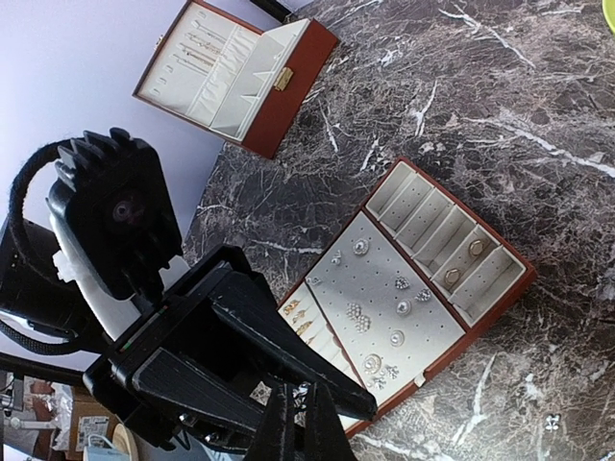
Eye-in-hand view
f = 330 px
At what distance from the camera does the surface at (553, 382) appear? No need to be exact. It's roughly 151 millimeters from the lens.
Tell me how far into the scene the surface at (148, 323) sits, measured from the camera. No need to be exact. Roughly 133 millimeters from the viewpoint.
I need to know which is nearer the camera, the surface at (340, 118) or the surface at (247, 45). The surface at (340, 118) is in front.
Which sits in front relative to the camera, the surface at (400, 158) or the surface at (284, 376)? Should be the surface at (284, 376).
